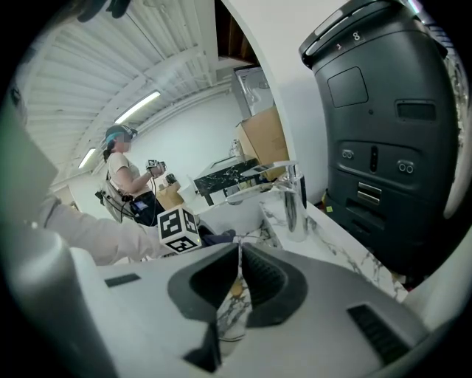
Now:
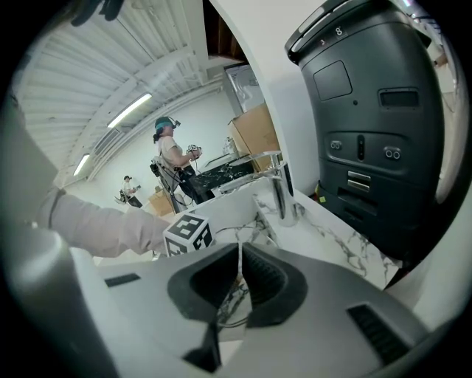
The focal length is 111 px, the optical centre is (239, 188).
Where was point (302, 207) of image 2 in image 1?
[314, 222]
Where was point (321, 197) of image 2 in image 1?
[328, 206]
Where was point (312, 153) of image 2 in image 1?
[321, 161]
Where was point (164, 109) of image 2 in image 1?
[172, 108]
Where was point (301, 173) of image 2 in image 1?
[308, 180]
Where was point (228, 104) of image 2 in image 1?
[237, 106]
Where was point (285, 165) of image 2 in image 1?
[302, 177]
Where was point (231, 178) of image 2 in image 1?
[236, 181]
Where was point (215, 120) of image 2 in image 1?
[222, 122]
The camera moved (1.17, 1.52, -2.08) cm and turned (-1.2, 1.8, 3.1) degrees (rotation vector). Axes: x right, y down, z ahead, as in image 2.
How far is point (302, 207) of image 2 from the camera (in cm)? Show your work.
Match in image 1: (314, 222)
Lens distortion: too large to triangulate
Depth by eye ~ 23.4 cm
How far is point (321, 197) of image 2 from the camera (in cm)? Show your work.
Match in image 1: (328, 206)
Lens distortion: too large to triangulate
Depth by eye ~ 58.9 cm
